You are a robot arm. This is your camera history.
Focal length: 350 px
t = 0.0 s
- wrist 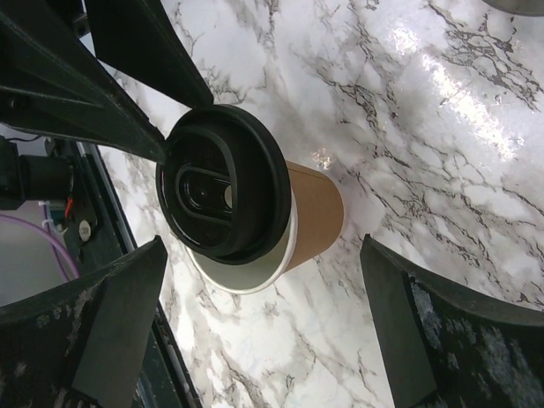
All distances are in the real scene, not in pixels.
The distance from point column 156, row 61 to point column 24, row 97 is 64 millimetres.
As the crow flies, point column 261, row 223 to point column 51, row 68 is 110 millimetres.
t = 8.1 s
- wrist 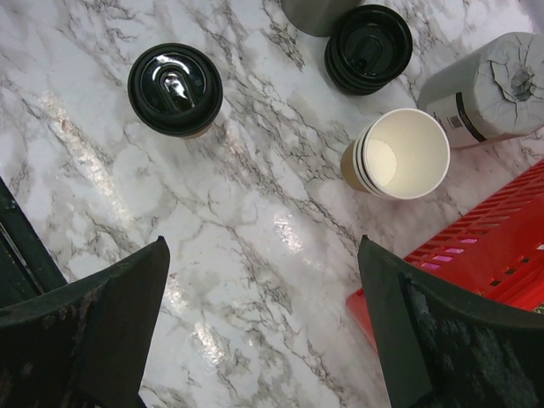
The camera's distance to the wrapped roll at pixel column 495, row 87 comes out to 345 millimetres.
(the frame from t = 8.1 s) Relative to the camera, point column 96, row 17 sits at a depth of 413 millimetres.
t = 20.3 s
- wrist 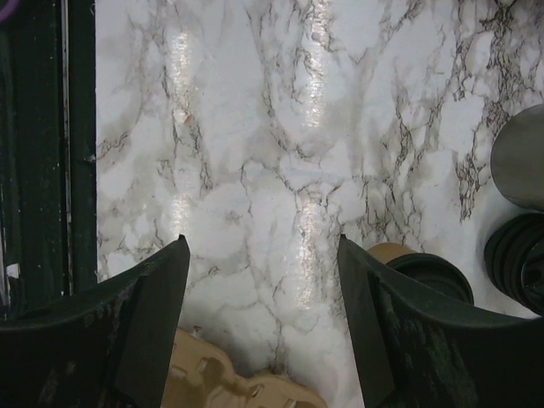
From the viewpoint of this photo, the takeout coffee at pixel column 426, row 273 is 257 millimetres away.
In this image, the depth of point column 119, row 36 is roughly 326 millimetres.
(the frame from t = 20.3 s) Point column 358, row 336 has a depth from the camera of 119 millimetres.
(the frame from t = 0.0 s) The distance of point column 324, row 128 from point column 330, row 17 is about 85 millimetres.
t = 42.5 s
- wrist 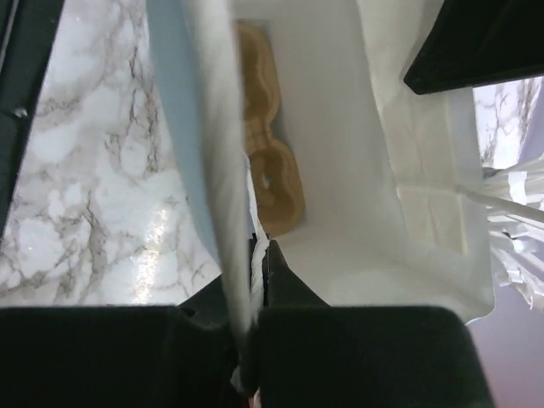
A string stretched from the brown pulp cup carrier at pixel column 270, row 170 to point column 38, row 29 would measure 246 millimetres.
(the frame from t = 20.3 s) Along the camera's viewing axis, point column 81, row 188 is 354 millimetres out.
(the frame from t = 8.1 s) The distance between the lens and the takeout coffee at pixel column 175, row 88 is 320 millimetres.
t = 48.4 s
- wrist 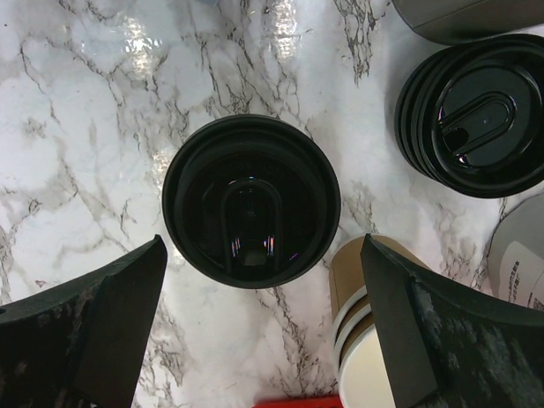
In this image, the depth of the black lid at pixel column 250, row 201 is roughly 161 millimetres.
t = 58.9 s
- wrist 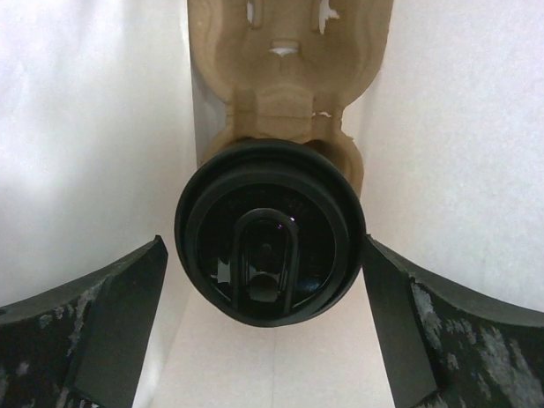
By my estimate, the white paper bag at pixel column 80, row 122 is 192 millimetres from the camera.
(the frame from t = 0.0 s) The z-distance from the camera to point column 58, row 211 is 542 millimetres.
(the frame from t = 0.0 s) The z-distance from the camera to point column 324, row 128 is 266 millimetres.
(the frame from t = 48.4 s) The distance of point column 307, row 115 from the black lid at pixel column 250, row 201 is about 113 millimetres.
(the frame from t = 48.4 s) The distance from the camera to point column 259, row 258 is 170 millimetres.
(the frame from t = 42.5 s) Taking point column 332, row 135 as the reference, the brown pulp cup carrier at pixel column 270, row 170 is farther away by 62 millimetres.
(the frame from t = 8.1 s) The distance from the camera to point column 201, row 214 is 425 millimetres.
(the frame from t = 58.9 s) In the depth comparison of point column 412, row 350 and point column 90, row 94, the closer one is point column 412, row 350.
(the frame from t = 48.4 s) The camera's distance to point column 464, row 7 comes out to 176 millimetres.
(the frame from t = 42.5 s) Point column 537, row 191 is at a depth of 315 millimetres.
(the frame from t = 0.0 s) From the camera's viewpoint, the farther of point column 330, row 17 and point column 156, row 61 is point column 330, row 17.
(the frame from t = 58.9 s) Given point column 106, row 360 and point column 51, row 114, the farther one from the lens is point column 51, row 114.
